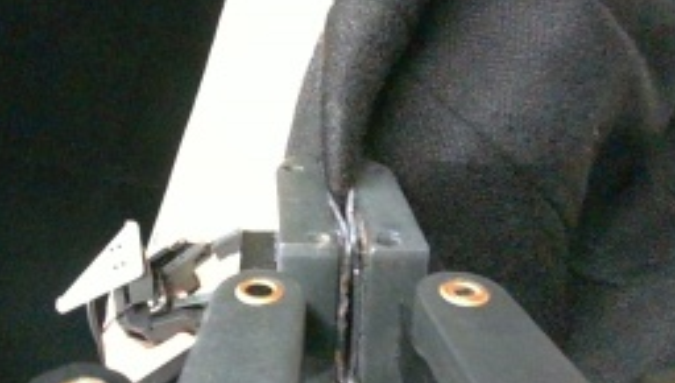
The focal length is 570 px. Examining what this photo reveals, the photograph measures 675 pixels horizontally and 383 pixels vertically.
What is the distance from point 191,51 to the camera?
133.1 cm

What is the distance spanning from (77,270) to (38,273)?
0.308 feet

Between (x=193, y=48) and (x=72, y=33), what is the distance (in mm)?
296

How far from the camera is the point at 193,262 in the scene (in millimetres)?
533

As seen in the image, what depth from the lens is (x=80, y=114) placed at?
1.19 meters

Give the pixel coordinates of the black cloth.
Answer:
(565, 85)

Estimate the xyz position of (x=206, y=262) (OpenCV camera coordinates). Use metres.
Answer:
(-0.127, 0.069, 0.547)

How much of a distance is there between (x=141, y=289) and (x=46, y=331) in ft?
3.45

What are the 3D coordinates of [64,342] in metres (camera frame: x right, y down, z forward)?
(-0.683, 0.377, 1.380)

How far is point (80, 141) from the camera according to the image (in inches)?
47.78

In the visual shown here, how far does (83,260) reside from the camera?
4.371 ft

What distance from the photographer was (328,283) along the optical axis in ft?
0.28

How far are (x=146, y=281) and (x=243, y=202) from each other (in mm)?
201

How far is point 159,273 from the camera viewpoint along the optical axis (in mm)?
512

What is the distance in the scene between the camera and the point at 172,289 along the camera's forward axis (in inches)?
20.16
